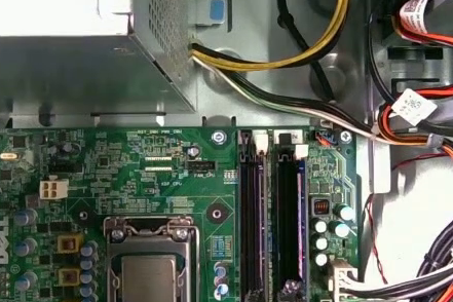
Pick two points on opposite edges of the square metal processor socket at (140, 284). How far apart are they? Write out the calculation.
Real size ≈ 3.0 cm
Endpoints: (121, 285), (176, 284)
Apparent size = √((176 − 121)² + (285 − 284)²) = 55 px
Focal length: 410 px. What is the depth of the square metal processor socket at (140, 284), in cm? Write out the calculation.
Depth = focal length × real size / apparent size = 410 × 3.0 / 55 = 22.4 cm
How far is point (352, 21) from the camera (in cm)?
24.7
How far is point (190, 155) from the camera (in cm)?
23.1
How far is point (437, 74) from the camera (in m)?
0.242
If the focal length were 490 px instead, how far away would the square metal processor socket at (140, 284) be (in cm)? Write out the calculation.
Depth = focal length × real size / apparent size = 490 × 3.0 / 55 = 26.7 cm
